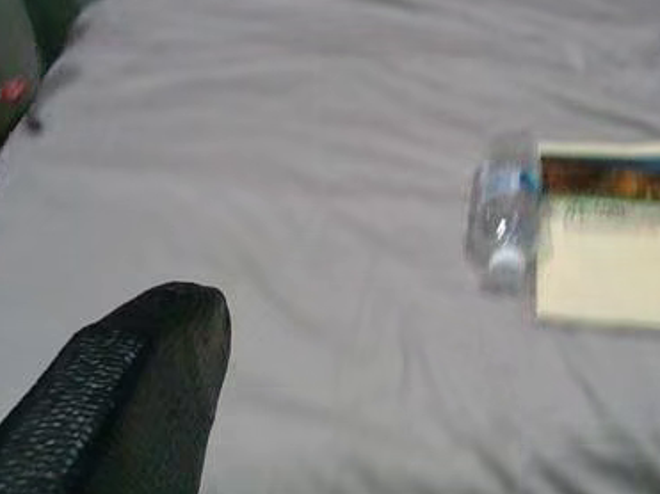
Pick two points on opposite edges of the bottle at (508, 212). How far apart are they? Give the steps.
True size ≈ 5.8 cm
Edges: (469, 209), (537, 215)
Size in pixels = √((537 − 469)² + (215 − 209)²) = 68 px
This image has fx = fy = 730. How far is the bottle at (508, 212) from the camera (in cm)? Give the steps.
Distance = focal length × true size ÷ size in pixels = 730 × 5.8 ÷ 68 = 62.3 cm
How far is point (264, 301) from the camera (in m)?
0.55
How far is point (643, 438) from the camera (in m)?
0.47
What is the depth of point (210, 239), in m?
0.61
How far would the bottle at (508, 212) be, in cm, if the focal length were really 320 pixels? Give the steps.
Distance = focal length × true size ÷ size in pixels = 320 × 5.8 ÷ 68 = 27.3 cm
